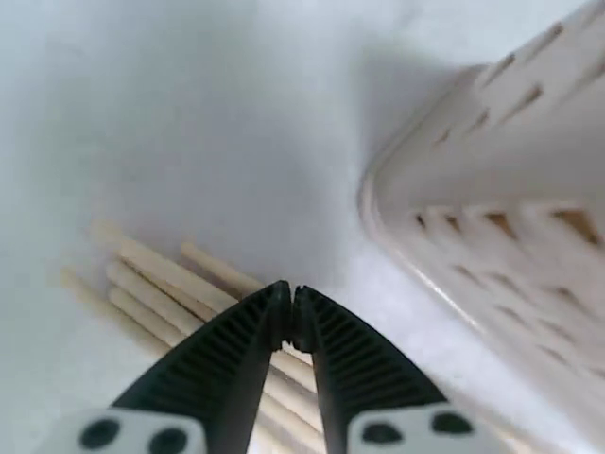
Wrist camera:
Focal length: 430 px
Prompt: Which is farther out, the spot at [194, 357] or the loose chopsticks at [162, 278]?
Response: loose chopsticks at [162, 278]

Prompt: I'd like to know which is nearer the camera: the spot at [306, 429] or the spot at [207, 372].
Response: spot at [207, 372]

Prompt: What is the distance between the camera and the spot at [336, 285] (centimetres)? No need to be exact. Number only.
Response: 15

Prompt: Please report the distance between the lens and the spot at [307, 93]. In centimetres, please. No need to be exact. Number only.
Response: 15

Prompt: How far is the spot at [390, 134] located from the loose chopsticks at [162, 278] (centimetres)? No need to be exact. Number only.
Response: 10

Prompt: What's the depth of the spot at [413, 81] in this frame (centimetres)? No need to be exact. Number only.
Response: 16

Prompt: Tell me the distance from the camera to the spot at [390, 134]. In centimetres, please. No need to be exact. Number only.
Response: 16

